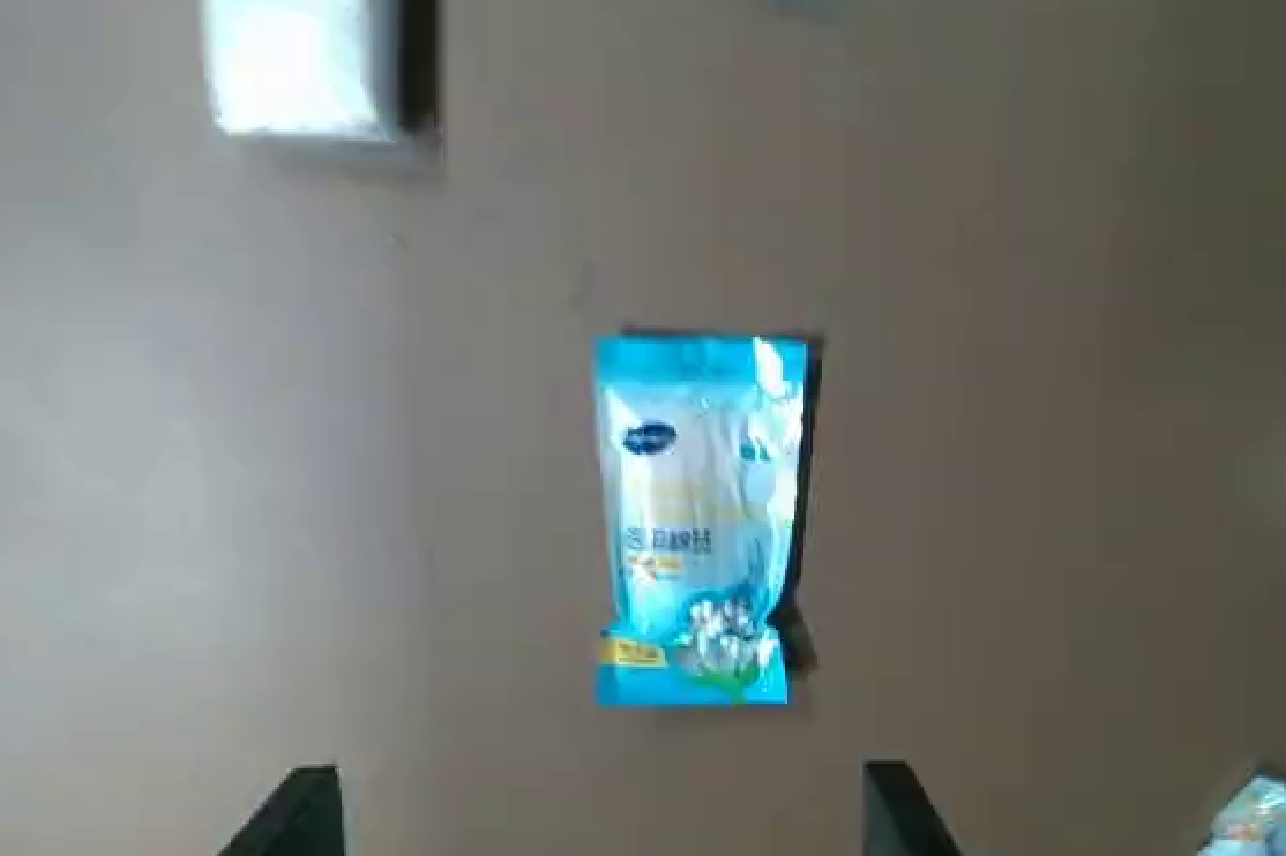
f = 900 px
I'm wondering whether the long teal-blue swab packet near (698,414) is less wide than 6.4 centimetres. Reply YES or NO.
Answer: NO.
